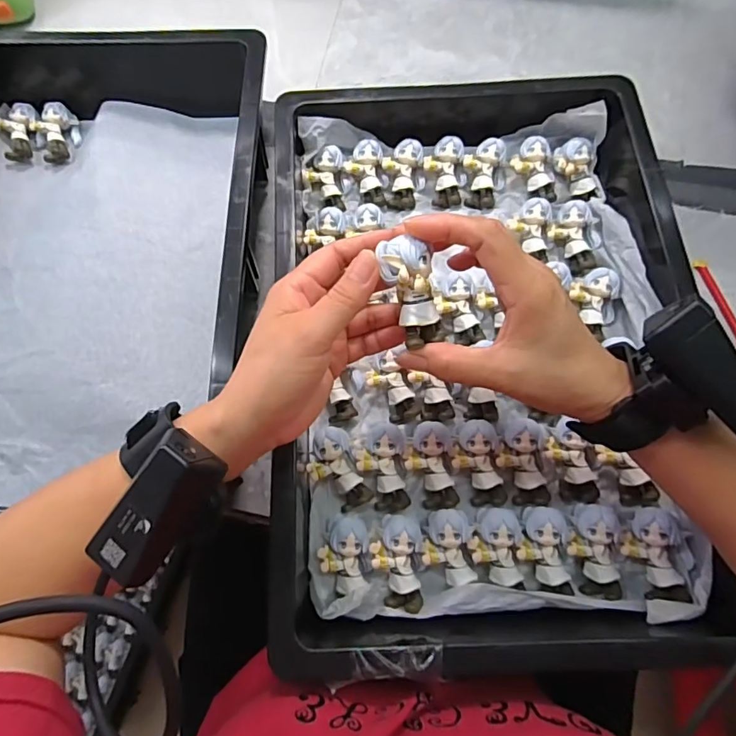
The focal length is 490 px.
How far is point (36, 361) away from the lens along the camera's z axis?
1.345 ft

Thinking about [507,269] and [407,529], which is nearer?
[507,269]

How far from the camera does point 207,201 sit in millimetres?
477

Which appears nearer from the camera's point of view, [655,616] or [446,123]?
[655,616]

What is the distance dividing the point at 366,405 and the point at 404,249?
0.170 m

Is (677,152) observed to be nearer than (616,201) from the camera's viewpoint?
No

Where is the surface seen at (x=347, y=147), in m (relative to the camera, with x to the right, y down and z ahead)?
(-0.021, -0.208, 0.454)

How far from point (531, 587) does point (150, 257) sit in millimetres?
419

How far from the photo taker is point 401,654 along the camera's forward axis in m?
0.296

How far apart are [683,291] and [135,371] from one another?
17.25 inches

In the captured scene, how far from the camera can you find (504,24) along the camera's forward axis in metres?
0.571

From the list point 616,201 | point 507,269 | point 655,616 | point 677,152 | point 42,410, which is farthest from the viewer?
point 677,152

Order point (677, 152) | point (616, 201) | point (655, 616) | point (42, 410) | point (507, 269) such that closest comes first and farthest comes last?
point (507, 269) < point (655, 616) < point (42, 410) < point (616, 201) < point (677, 152)

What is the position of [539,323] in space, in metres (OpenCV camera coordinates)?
(0.089, -0.024, 0.262)

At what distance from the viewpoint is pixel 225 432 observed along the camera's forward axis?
248mm

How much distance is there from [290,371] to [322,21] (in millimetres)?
528

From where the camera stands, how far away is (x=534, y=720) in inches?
11.30

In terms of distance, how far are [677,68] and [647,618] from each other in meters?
0.568

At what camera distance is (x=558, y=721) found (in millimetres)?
287

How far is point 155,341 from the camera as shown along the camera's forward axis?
0.421m

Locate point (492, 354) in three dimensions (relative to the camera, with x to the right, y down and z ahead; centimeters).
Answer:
(6.6, -0.8, 26.8)

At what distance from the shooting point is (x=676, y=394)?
0.828 feet

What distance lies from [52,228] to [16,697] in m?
0.399
